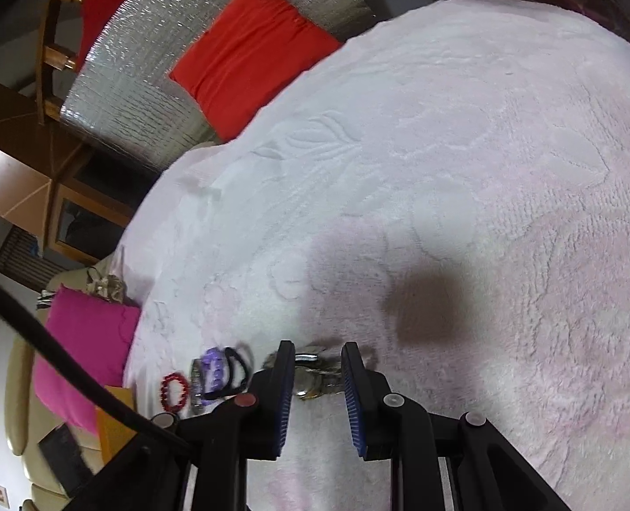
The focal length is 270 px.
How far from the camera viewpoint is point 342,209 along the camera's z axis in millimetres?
196

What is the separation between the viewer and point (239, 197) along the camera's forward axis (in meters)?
0.343

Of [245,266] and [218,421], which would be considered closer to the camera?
[218,421]

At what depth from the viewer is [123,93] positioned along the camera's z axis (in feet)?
2.067

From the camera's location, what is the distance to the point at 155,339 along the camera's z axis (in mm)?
362

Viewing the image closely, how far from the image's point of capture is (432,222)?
0.479ft

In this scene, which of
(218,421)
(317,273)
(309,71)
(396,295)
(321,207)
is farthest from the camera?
(309,71)

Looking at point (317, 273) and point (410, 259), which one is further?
point (317, 273)

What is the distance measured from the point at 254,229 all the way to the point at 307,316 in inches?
5.07

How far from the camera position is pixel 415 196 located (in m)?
0.160

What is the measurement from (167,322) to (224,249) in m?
0.167

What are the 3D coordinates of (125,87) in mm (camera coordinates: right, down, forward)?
(-635, -593, 614)

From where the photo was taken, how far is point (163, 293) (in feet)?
1.448

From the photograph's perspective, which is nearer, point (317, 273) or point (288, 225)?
point (317, 273)

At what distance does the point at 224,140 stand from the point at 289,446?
0.706 metres

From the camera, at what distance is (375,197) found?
7.09 inches

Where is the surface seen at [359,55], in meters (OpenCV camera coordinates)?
(0.067, -0.306, 0.325)

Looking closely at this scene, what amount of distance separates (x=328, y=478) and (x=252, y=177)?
337mm

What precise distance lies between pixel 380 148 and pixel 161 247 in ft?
1.760

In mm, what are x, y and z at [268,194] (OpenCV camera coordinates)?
(-50, -67, 287)

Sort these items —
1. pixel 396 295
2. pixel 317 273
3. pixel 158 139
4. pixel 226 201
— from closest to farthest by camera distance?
pixel 396 295 → pixel 317 273 → pixel 226 201 → pixel 158 139

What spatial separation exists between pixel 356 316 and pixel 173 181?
54.8 centimetres

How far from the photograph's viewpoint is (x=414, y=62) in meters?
0.227
